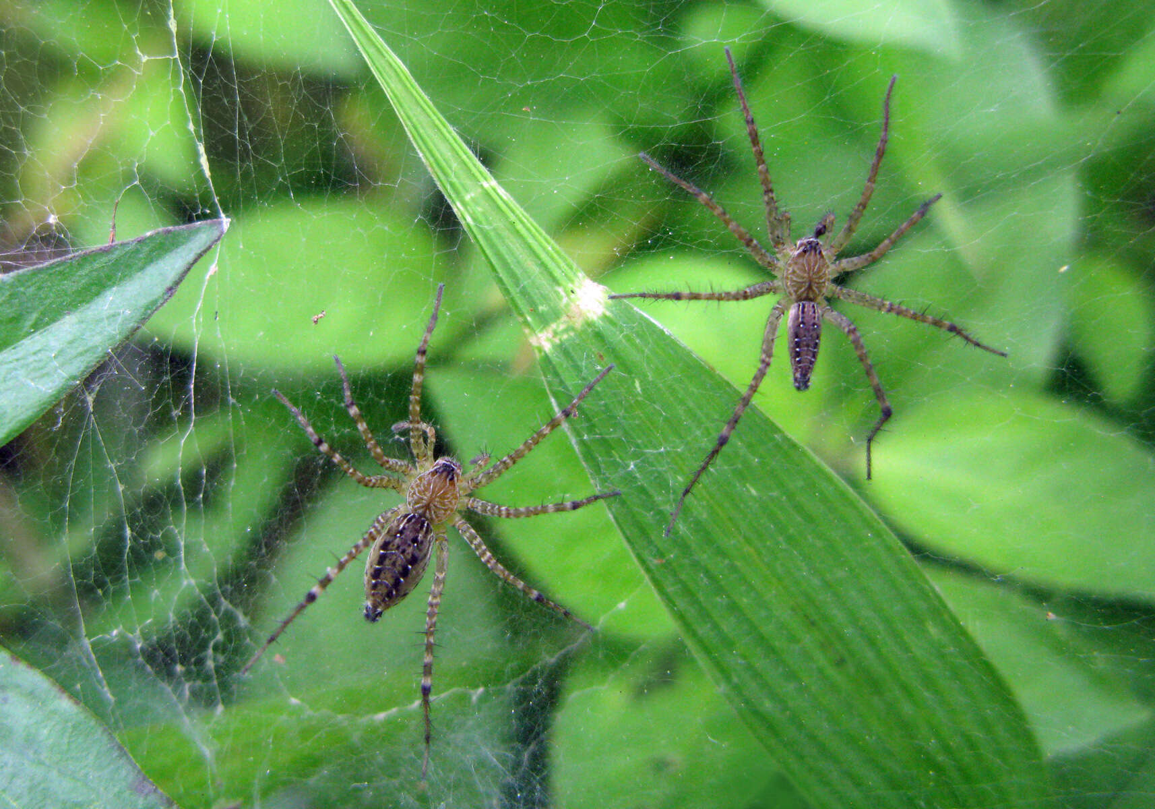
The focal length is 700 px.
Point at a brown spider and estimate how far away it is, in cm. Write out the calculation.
Location: (425, 517)
Edges: (422, 776), (443, 284)
Size in the image = sqrt((443 - 422)^2 + (776 - 284)^2) = 492 px
True size ≈ 3.4 cm
Distance from the camera = focal length * true size / size in the image = 700 * 3.4 / 492 = 4.8 cm
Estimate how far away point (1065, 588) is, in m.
0.04
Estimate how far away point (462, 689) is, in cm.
4.8
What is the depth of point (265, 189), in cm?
4.8
